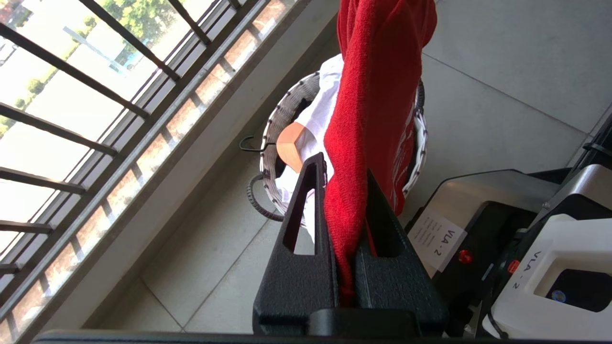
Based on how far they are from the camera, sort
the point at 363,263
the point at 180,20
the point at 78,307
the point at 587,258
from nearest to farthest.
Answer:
the point at 363,263 < the point at 587,258 < the point at 180,20 < the point at 78,307

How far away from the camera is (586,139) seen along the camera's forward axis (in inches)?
33.65

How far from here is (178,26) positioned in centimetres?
78.4

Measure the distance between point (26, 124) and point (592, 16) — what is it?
1.521 meters

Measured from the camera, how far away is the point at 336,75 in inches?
26.91

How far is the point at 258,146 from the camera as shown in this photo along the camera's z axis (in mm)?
1103

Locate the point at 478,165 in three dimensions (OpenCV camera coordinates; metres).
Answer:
(0.509, -0.034, 0.913)

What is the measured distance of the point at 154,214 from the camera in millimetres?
937

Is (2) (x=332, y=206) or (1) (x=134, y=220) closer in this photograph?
(2) (x=332, y=206)

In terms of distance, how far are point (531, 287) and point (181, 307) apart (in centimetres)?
98.4

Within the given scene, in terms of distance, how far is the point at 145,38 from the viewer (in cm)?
73.8

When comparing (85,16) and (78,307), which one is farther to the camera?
(78,307)

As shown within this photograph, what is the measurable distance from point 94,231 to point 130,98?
0.373 metres

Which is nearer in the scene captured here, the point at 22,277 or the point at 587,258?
the point at 587,258

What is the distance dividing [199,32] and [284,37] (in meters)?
0.254

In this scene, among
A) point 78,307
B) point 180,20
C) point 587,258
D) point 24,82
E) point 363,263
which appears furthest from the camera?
point 78,307

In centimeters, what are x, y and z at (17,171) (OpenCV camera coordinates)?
(-62.0, -1.1, 65.9)

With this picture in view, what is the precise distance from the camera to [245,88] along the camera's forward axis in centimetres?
93.1

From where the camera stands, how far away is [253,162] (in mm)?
1084

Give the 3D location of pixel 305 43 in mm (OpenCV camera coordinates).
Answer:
(-5, -444, 1027)

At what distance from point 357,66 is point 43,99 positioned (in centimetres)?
80.2

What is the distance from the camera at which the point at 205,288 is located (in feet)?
3.323

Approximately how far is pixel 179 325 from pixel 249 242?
35.7 centimetres
